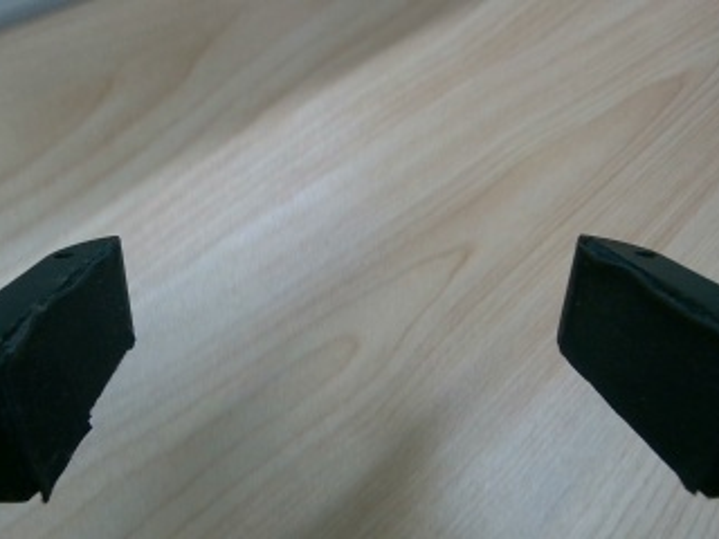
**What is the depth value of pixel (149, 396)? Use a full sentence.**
The depth of pixel (149, 396) is 4.7 inches.

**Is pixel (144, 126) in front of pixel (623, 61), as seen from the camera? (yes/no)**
yes

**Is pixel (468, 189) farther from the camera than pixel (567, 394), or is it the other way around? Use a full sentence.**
Between pixel (567, 394) and pixel (468, 189), the one that lies farther from the camera is pixel (468, 189).

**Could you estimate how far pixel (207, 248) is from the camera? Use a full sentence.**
The range from the camera to pixel (207, 248) is 5.7 inches.

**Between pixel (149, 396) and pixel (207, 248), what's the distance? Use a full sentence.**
Going straight from pixel (149, 396) to pixel (207, 248) covers 1.8 inches.

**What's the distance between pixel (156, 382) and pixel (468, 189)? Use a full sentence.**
The estimated distance from pixel (468, 189) to pixel (156, 382) is 4.7 inches.

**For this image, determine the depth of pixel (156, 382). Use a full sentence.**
In camera coordinates, pixel (156, 382) has a depth of 4.8 inches.

